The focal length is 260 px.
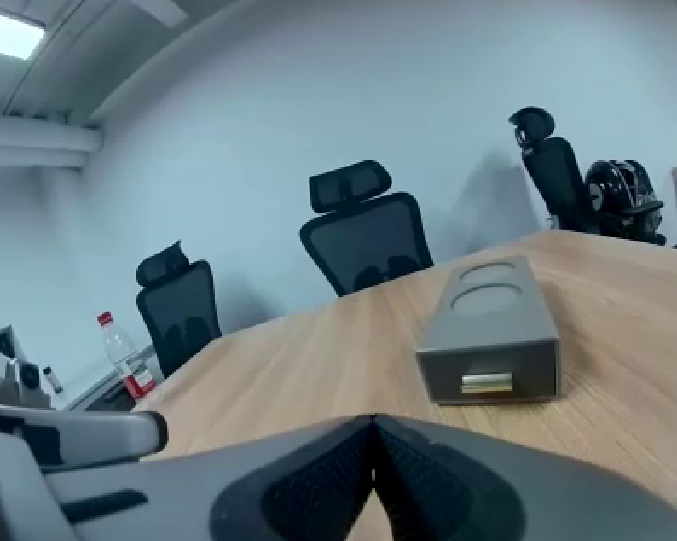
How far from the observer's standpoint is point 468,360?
187 millimetres

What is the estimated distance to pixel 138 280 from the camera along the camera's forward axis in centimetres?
125.8

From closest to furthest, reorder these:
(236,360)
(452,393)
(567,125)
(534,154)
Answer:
(452,393) < (236,360) < (534,154) < (567,125)

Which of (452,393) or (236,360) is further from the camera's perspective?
(236,360)

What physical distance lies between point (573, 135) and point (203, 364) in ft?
7.150

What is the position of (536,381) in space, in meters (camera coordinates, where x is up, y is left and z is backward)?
(-0.088, -0.158, -0.159)

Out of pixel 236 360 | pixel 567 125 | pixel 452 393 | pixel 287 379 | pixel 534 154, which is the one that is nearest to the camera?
pixel 452 393

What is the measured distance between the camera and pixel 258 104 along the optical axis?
1433mm

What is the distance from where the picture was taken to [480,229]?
135.4 centimetres

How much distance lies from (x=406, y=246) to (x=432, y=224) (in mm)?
454

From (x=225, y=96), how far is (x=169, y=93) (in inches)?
19.22

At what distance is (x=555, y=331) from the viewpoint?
0.152 metres

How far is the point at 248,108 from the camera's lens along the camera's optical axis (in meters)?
1.446

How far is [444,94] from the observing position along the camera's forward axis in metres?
1.255

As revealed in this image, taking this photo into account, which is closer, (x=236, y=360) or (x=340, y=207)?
(x=236, y=360)

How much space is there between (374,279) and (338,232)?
23.1 cm

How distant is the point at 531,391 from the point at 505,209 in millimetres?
1481

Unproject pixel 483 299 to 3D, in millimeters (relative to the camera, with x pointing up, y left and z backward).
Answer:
(-31, -160, -257)

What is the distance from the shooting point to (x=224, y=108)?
146.7 centimetres

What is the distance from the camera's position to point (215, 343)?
0.821 m

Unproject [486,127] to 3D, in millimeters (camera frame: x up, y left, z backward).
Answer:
(849, -823, -1247)

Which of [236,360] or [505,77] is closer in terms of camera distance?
[236,360]

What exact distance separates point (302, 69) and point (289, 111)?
27.8 centimetres
